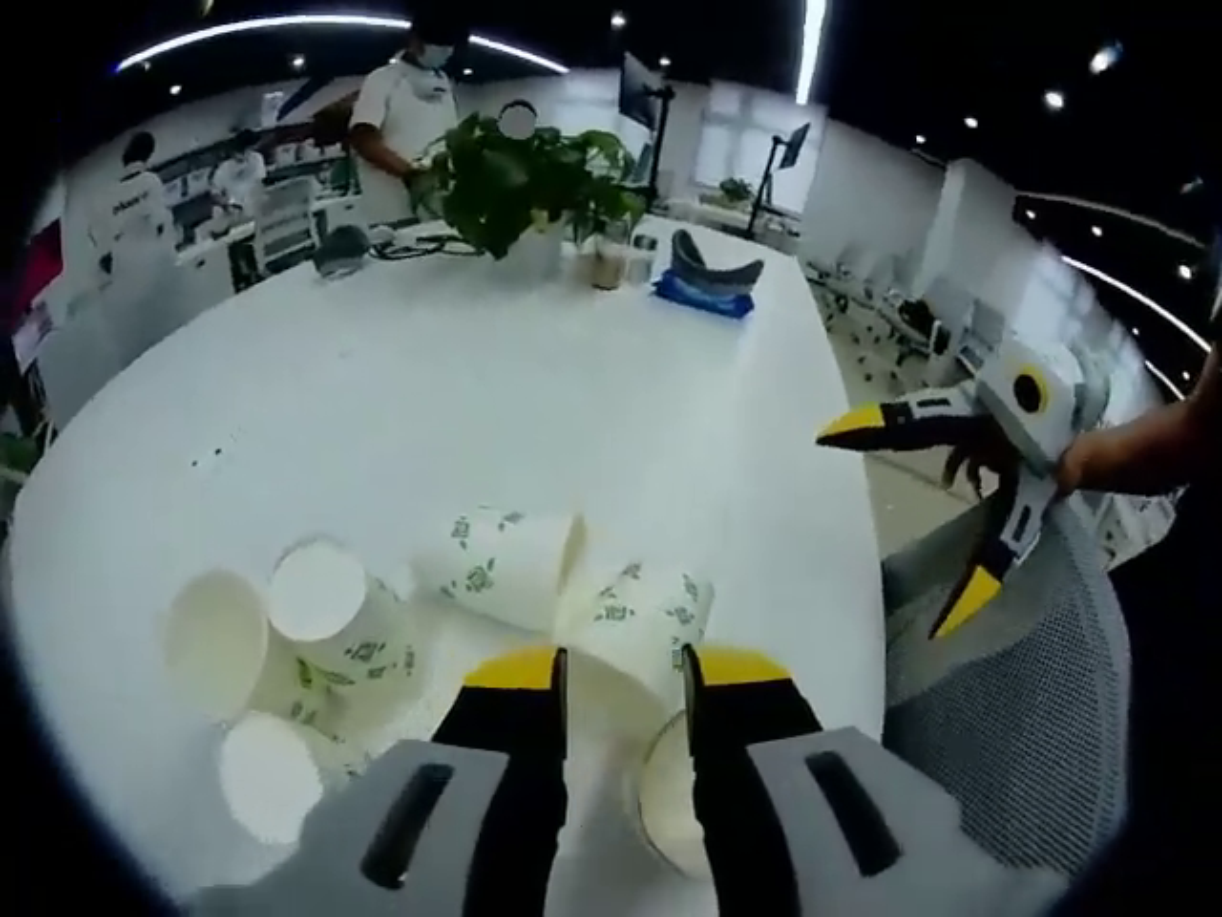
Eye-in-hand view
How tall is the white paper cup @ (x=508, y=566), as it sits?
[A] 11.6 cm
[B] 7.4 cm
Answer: [B] 7.4 cm
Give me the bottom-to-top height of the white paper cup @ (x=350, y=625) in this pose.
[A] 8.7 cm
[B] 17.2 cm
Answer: [A] 8.7 cm
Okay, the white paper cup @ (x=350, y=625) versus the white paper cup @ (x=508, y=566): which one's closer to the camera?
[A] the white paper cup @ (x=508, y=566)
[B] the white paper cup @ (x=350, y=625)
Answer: [B] the white paper cup @ (x=350, y=625)
